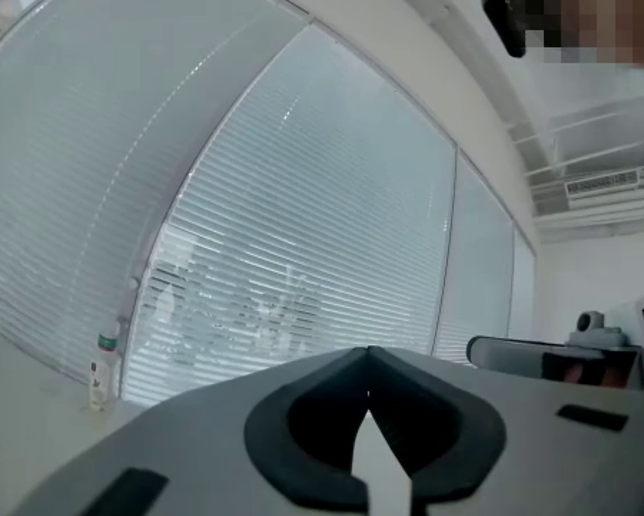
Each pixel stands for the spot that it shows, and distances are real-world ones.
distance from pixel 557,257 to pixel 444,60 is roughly 275.9 centimetres
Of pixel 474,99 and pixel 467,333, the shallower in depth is pixel 467,333.
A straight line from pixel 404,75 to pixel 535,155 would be 235.0 centimetres long.
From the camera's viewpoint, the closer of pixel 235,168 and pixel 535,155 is pixel 235,168.
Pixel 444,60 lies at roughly 114.2 centimetres from the camera.
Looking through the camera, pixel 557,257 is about 179.6 centimetres away.
